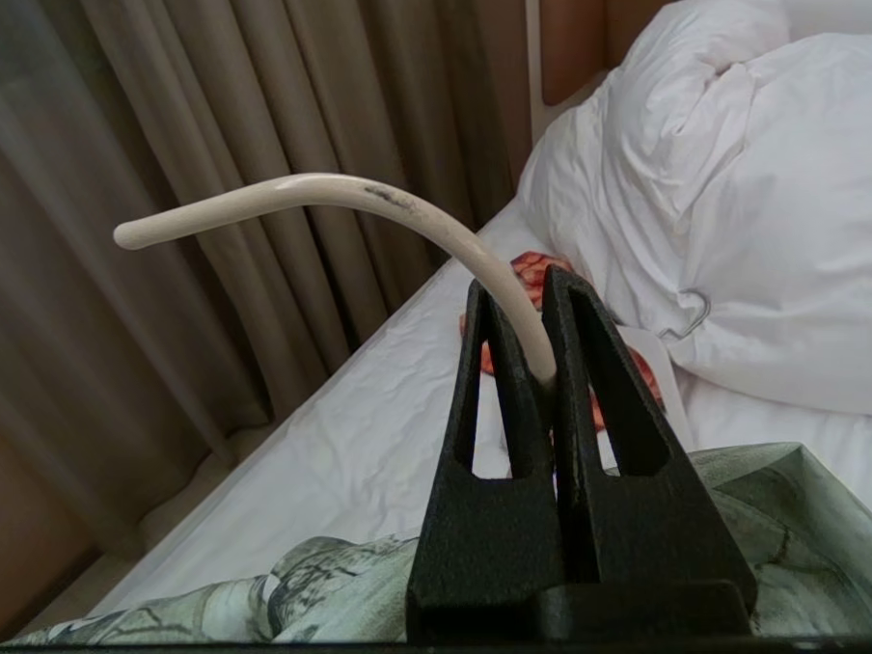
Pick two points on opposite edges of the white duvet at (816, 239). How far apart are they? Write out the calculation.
Actual span ~ 56.4 cm
Edges: (786, 401), (856, 35)
Span in the image = sqrt((856 - 786)**2 + (401 - 35)**2) = 373 px
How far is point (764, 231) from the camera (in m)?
0.858
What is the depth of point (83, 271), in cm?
142.6
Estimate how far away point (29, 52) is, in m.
1.244
